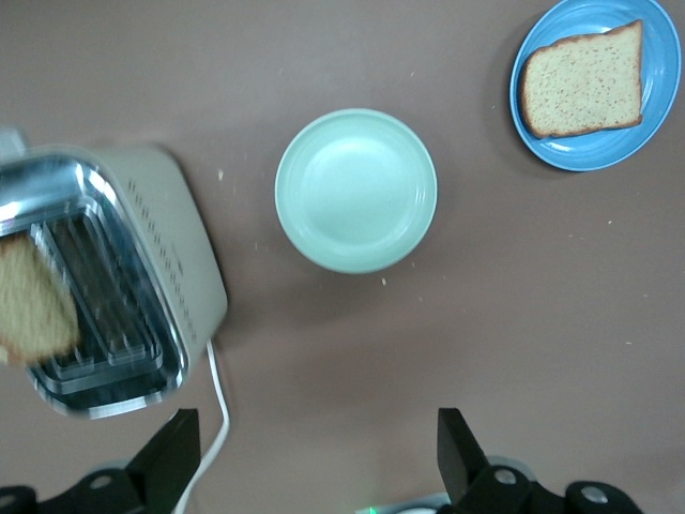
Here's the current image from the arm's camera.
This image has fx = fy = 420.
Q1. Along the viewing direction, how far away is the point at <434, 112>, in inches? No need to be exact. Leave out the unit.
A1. 20

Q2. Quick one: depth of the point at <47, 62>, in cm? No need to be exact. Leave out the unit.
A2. 48

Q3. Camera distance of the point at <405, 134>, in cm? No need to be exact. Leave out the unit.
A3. 49

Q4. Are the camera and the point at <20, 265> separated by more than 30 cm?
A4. yes

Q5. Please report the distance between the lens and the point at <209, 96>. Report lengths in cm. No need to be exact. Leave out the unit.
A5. 50

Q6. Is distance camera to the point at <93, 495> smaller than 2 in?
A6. no

